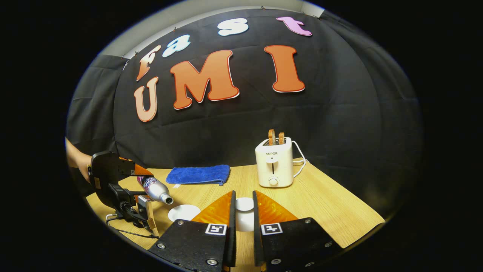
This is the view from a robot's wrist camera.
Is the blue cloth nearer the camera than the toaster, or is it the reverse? The toaster
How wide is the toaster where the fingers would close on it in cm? About 11.5 cm
